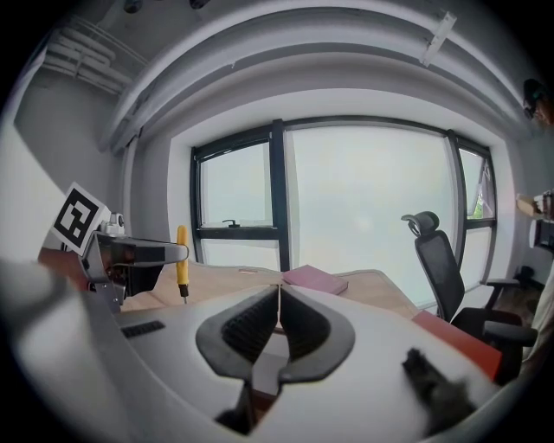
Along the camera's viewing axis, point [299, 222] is 101.7cm out.
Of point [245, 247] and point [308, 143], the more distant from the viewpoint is point [245, 247].
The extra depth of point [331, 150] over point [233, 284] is 36.2cm.
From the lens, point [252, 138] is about 99.1cm away.
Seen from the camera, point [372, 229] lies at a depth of 87.8cm.
